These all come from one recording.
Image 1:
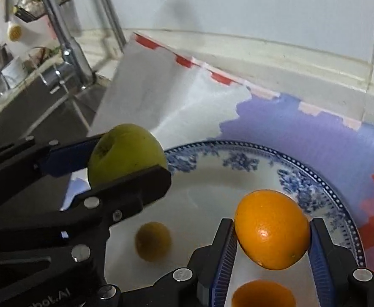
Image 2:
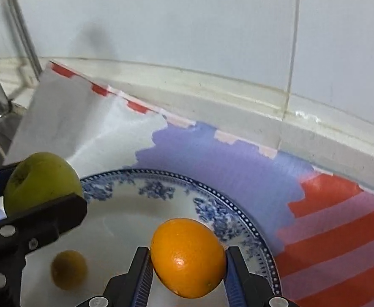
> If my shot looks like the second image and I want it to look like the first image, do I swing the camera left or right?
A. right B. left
B
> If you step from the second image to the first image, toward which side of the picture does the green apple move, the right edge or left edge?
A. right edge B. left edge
A
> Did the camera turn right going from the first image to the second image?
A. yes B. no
A
